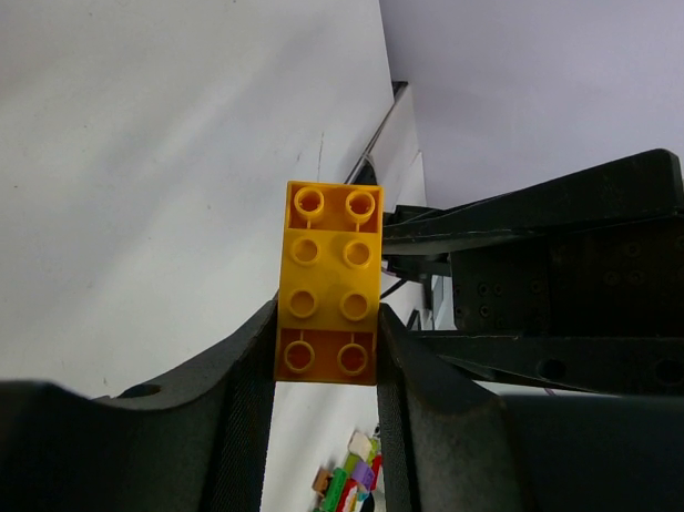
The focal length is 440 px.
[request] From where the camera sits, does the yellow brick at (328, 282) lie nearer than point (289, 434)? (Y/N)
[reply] Y
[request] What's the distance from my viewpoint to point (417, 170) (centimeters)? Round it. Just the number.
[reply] 80
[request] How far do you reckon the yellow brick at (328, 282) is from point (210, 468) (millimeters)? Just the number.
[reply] 68
